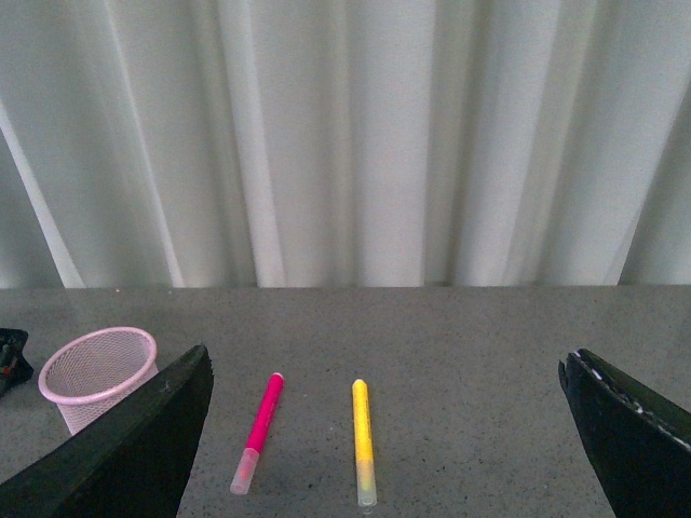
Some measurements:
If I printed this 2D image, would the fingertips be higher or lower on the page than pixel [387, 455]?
higher
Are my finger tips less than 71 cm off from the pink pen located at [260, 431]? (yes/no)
yes
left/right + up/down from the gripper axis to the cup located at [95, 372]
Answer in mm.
231 to the left, 204 down
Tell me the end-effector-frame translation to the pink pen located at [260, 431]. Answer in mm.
89 to the left, 271 down, 196 forward
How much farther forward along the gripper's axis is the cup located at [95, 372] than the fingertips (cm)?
20.3
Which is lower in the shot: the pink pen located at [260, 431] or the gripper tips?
the pink pen located at [260, 431]
